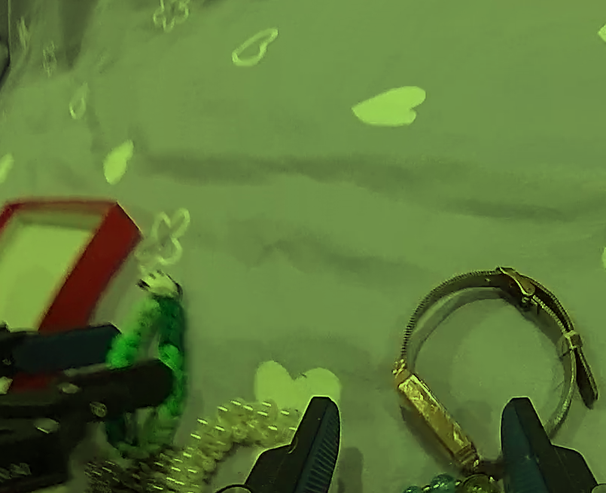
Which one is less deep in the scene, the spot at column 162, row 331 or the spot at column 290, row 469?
the spot at column 290, row 469
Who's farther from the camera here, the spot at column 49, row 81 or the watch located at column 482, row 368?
the spot at column 49, row 81
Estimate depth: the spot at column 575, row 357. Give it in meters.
0.12 m
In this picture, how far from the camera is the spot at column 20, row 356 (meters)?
0.18 m
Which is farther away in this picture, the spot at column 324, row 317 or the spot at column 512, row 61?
the spot at column 512, row 61
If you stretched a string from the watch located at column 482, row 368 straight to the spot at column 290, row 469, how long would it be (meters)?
0.08 m
